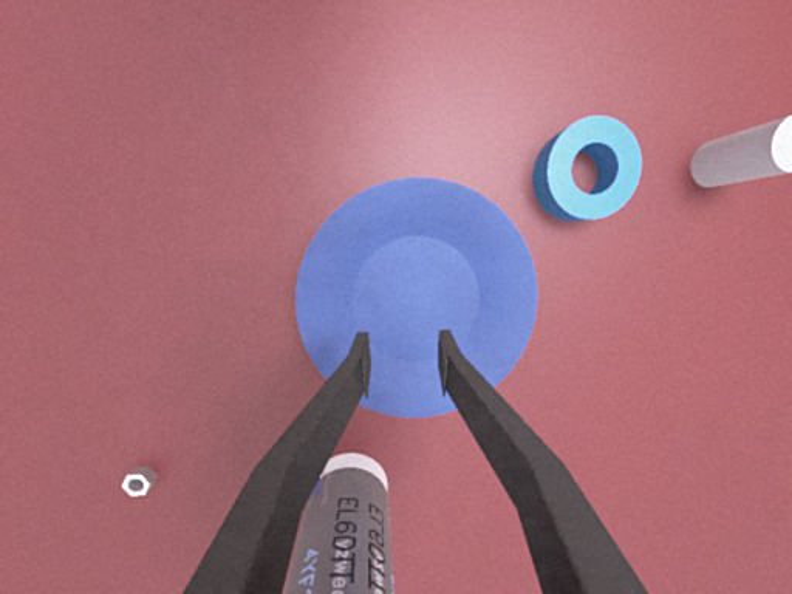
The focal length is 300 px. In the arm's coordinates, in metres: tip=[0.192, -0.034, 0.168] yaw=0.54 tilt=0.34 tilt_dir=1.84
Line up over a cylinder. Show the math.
Cylinder: pixel (744, 155)
Going straight down, the gripper lands at: (393, 315)
Offset right in the picture ≈ 0.217 m
Offset up in the picture ≈ 0.095 m
Picture right, in the arm's axes = (cos(yaw), sin(yaw)) = (cos(0.54), sin(0.54)) = (0.858, 0.514)
Picture up, in the arm's axes = (-sin(yaw), cos(yaw)) = (-0.514, 0.858)
Move = offset right * picture right + offset up * picture up = 0.217 * (0.858, 0.514) + 0.095 * (-0.514, 0.858) = (0.137, 0.193) m
New position = tip + move = (0.192, -0.034) + (0.137, 0.193) = (0.329, 0.159) m
Length of the move = sqrt(0.137^2 + 0.193^2) = 0.237 m
Lined up before moving (within 0.02 m)? 0.237 >= 0.02, so no
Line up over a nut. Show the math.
Nut: pixel (136, 484)
Going straight down, the gripper lands at: (393, 315)
Offset right in the picture ≈ -0.191 m
Offset up in the picture ≈ -0.116 m
Picture right, in the arm's axes = (cos(yaw), sin(yaw)) = (cos(0.54), sin(0.54)) = (0.858, 0.514)
Picture up, in the arm's axes = (-sin(yaw), cos(yaw)) = (-0.514, 0.858)
Move = offset right * picture right + offset up * picture up = -0.191 * (0.858, 0.514) + (-0.116) * (-0.514, 0.858) = (-0.104, -0.198) m
New position = tip + move = (0.192, -0.034) + (-0.104, -0.198) = (0.088, -0.232) m
Length of the move = sqrt((-0.104)^2 + (-0.198)^2) = 0.224 m
Lined up before moving (within 0.02 m)? 0.224 >= 0.02, so no
